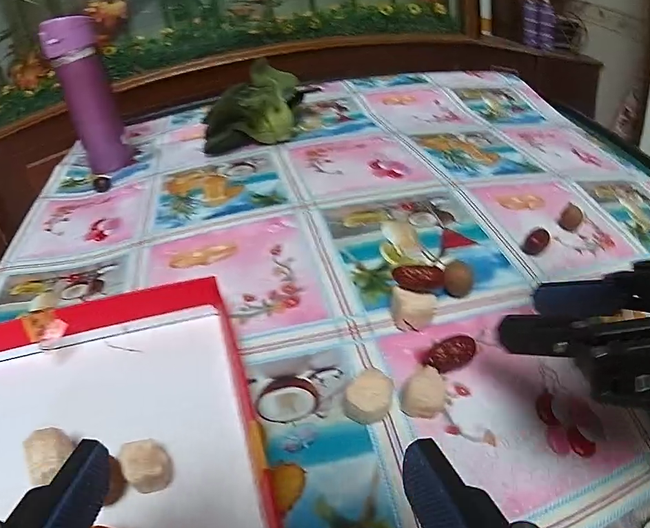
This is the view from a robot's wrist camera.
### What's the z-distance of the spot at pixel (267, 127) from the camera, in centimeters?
Somewhere near 47.4 cm.

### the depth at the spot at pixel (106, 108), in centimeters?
45.9 cm from the camera.

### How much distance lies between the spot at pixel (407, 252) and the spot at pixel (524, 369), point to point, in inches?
Around 4.9 in.

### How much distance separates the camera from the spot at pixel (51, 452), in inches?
It's 5.9 in away.

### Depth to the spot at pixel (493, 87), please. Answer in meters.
I'd estimate 0.637 m.

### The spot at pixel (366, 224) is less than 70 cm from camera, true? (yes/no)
yes

